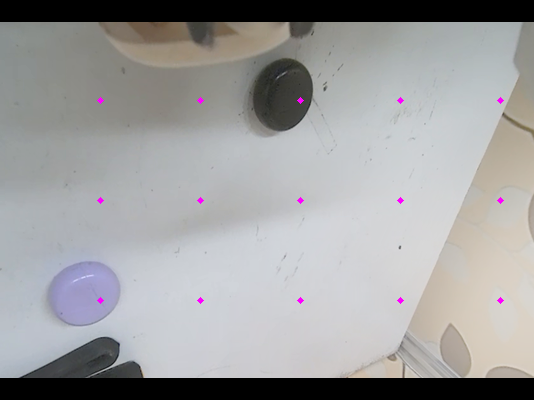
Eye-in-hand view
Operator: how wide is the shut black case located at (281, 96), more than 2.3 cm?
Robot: yep
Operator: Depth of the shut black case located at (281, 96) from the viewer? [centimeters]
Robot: around 31.4 cm
